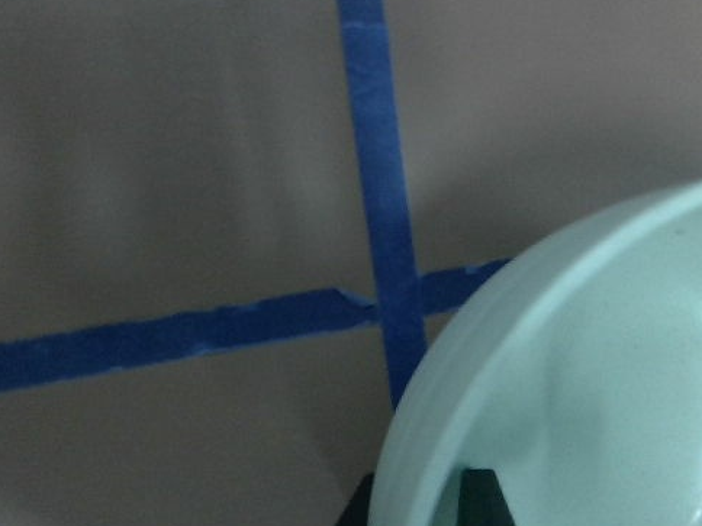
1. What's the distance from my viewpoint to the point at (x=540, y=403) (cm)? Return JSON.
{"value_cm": 14.7}
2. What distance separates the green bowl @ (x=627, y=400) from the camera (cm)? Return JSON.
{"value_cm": 15.1}
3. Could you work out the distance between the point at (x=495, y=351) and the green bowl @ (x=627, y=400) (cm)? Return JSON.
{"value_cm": 4.5}
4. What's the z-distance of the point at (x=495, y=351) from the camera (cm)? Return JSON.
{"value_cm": 12.8}
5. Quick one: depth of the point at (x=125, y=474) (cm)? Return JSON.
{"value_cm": 14.5}
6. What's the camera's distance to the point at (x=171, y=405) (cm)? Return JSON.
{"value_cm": 14.5}
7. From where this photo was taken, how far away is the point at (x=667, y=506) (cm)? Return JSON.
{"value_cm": 15.8}
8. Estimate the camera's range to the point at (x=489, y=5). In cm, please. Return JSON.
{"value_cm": 15.1}
